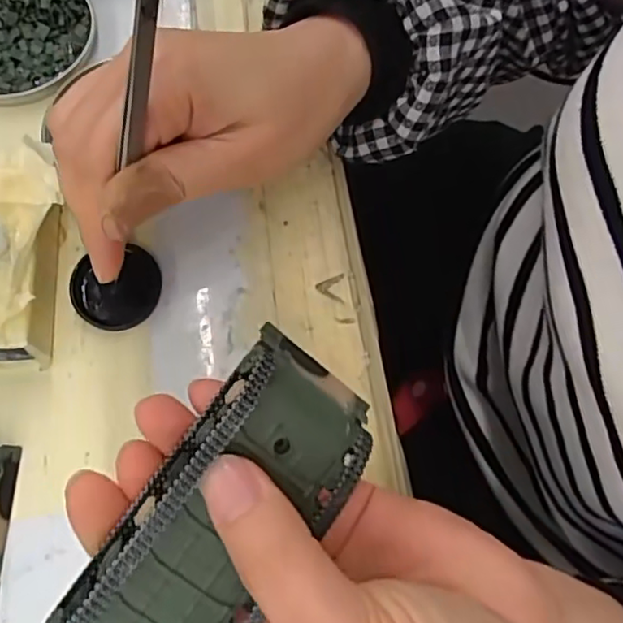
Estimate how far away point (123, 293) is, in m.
0.249
